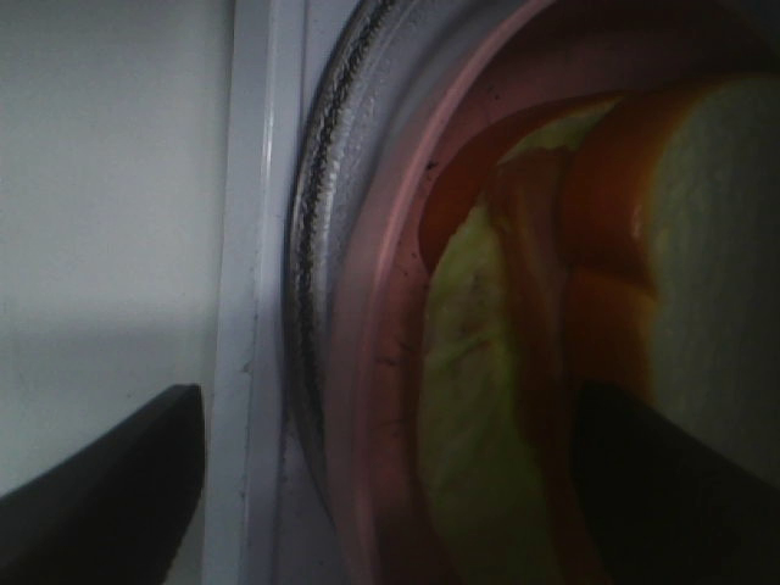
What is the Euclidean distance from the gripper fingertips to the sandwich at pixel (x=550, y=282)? about 52 mm
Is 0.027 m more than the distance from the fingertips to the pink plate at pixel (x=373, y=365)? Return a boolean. true
